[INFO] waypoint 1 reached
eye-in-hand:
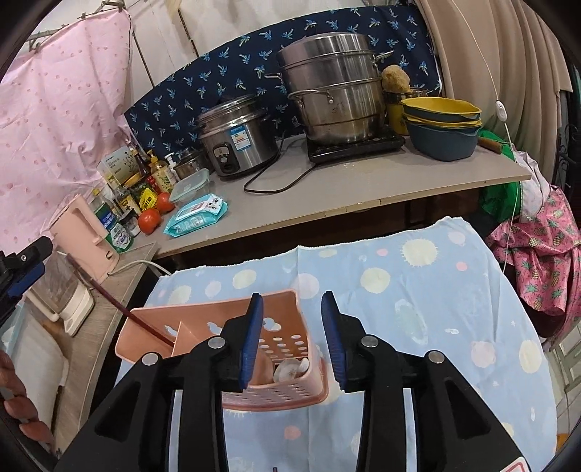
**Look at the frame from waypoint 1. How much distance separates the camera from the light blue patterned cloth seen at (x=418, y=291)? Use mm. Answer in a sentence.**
From where the picture was taken, the light blue patterned cloth seen at (x=418, y=291) is about 275 mm away.

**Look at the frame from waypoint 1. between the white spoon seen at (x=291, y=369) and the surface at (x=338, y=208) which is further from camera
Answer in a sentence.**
For the white spoon seen at (x=291, y=369) versus the surface at (x=338, y=208), the deeper object is the surface at (x=338, y=208).

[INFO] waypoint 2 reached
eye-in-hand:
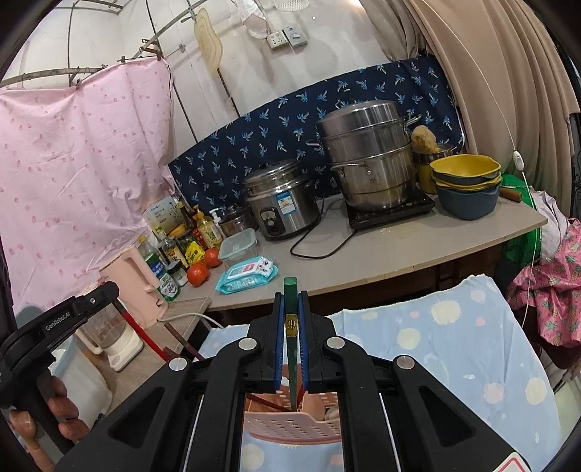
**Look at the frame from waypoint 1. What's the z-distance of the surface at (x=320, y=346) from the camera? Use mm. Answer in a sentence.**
Measured from the camera, the surface at (x=320, y=346) is 261 mm away.

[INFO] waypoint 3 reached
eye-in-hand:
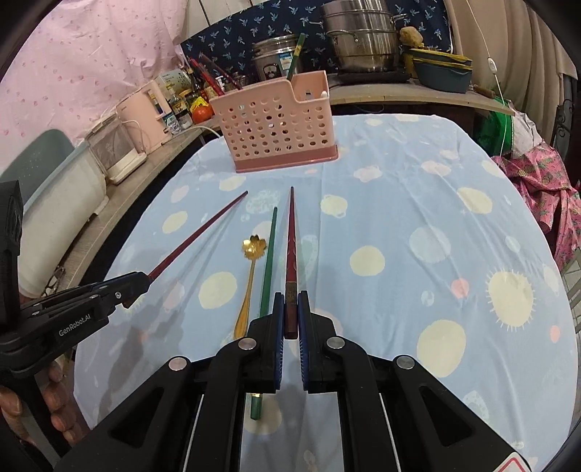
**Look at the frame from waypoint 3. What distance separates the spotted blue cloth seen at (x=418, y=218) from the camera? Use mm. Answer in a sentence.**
The distance from the camera to the spotted blue cloth seen at (x=418, y=218) is 221 mm.

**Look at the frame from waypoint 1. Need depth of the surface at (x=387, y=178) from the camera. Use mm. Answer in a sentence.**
The estimated depth of the surface at (x=387, y=178) from the camera is 468 mm.

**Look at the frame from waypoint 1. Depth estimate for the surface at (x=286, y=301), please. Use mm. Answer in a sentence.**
Relative to the camera, the surface at (x=286, y=301) sits at a depth of 170 mm.

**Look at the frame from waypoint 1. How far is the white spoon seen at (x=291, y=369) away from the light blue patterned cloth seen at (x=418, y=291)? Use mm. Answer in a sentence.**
The distance from the white spoon seen at (x=291, y=369) to the light blue patterned cloth seen at (x=418, y=291) is 199 mm.

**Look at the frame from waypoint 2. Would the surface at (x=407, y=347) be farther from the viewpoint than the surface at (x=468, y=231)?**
no

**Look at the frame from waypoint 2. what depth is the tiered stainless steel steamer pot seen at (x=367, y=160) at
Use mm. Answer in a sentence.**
In camera coordinates, the tiered stainless steel steamer pot seen at (x=367, y=160) has a depth of 557 mm.

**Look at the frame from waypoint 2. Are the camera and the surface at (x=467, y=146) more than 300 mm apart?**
yes

